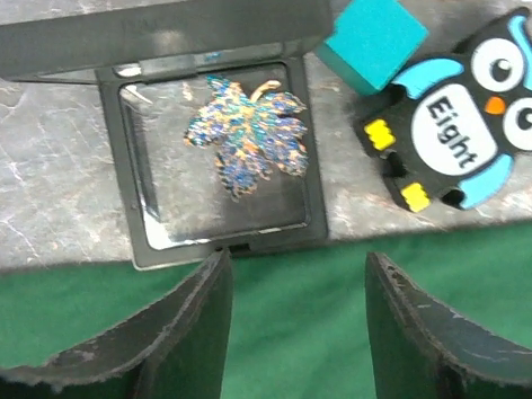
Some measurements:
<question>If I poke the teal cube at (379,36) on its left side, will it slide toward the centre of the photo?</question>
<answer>no</answer>
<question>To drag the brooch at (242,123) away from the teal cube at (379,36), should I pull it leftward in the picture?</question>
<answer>yes</answer>
